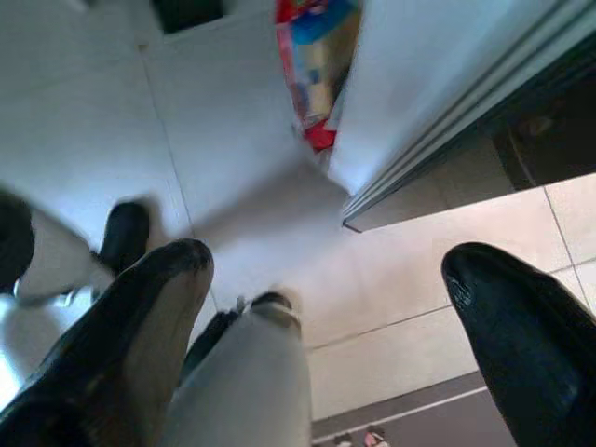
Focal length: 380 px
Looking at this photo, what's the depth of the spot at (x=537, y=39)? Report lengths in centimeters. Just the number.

8.4

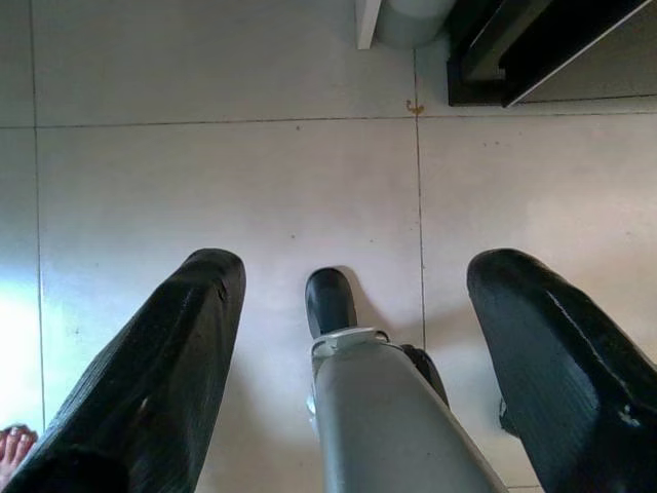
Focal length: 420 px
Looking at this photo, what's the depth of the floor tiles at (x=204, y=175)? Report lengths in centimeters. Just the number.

61.6

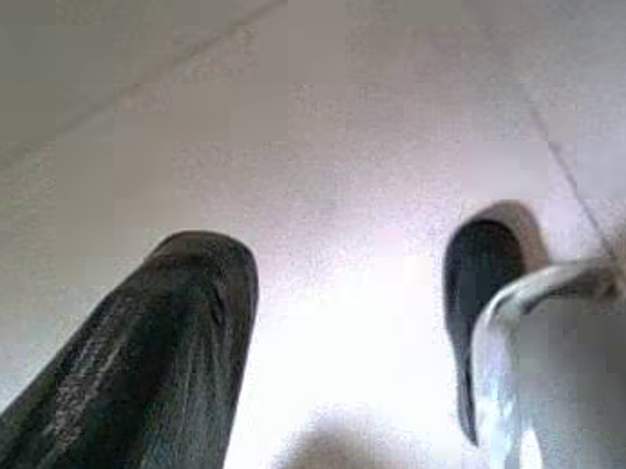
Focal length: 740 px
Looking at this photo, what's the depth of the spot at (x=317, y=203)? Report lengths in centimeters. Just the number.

64.2

